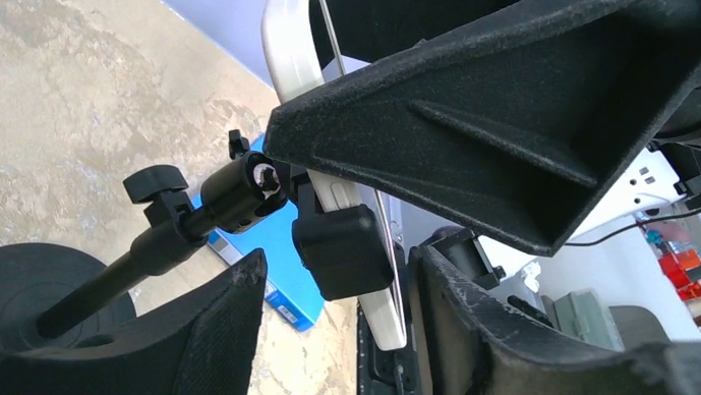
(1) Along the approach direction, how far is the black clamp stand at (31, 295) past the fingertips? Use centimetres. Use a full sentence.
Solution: Counting only the direction the gripper points, the black clamp stand at (31, 295) is ahead of the jaw tips by 4.3 cm.
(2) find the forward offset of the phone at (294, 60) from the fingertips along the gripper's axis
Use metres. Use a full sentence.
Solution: Counting only the direction the gripper points, the phone at (294, 60) is ahead of the jaw tips by 0.007 m.
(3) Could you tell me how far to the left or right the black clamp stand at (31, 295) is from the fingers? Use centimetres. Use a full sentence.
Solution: The lateral move that lines the hand up with the black clamp stand at (31, 295) is 19.4 cm left.
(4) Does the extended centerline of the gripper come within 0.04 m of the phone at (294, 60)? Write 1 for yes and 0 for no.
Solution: 0
